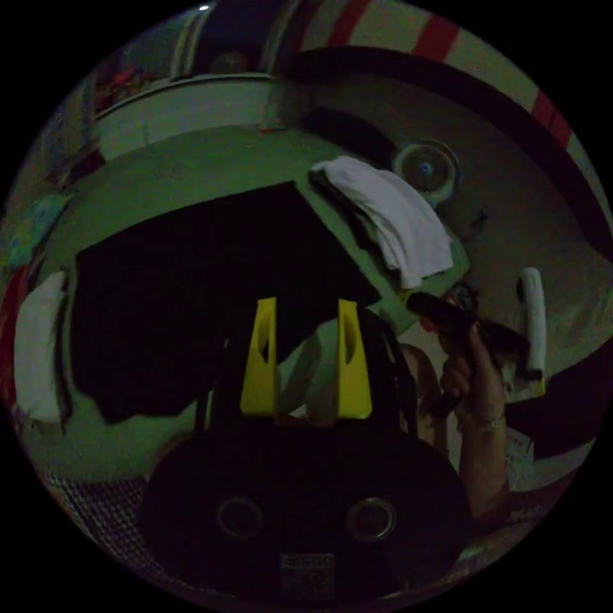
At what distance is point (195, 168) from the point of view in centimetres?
40.0

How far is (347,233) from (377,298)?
0.19 meters

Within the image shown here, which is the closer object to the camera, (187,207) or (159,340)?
(159,340)

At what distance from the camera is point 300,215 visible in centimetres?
39.5

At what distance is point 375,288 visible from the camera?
1.221 feet

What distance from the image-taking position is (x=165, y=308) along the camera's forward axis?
0.22 m

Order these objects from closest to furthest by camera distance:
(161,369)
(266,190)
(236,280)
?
(161,369) → (236,280) → (266,190)

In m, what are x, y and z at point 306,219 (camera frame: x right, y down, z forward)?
(-0.011, -0.218, 0.393)

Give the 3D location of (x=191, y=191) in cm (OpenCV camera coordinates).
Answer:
(-31.2, -31.2, 34.2)

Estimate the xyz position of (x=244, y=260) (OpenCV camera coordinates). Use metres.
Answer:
(-0.118, -0.092, 0.299)

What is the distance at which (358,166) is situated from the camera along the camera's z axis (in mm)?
366

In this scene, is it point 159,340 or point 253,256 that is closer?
point 159,340

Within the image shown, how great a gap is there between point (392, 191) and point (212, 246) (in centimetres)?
41.2

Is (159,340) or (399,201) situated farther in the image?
(399,201)

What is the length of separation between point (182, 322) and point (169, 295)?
56 mm

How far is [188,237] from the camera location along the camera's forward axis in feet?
0.93

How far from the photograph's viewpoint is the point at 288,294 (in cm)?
29.8

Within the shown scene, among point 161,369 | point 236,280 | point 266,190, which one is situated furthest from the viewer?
point 266,190

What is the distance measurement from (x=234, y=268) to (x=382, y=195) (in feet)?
1.15

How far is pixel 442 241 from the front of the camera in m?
0.40

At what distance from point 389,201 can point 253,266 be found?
323 millimetres

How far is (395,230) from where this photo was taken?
32.0 centimetres

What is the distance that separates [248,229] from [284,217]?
96mm
